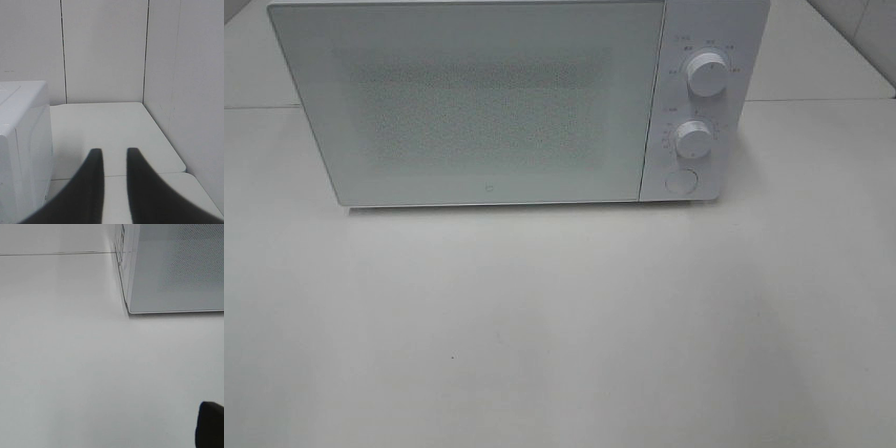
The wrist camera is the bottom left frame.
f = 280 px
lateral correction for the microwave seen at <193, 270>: right by 0.175 meters
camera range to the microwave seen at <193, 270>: 0.439 meters
